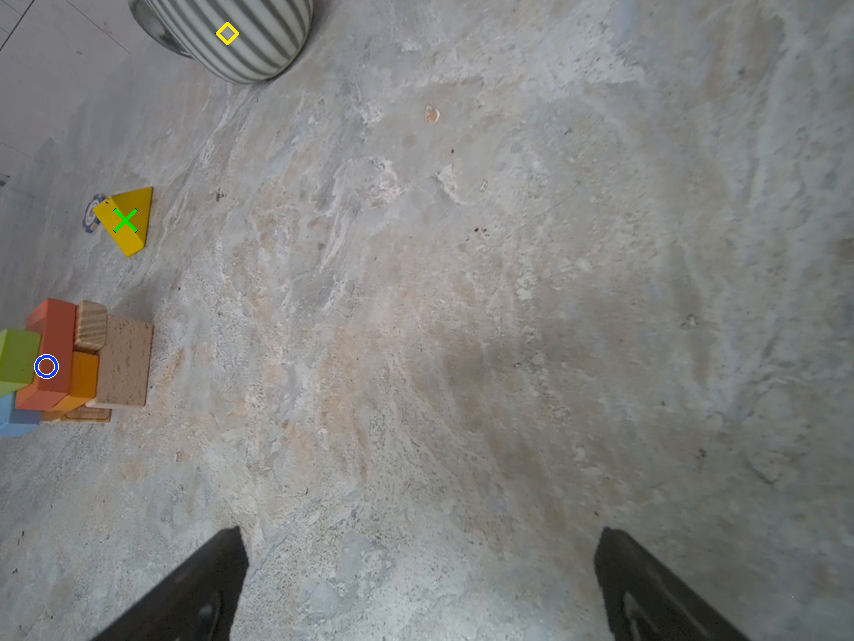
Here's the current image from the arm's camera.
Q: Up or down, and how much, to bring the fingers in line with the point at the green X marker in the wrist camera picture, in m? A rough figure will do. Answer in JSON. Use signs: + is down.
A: {"down_m": -0.04}
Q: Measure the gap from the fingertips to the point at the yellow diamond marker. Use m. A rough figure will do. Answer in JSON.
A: {"estimate_m": 0.28}
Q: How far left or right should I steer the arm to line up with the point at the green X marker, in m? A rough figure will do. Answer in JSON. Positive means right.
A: {"right_m": -0.24}
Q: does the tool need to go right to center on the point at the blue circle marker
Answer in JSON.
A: {"estimate": false}
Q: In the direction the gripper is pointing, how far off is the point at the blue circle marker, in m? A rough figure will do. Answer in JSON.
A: {"estimate_m": 0.13}
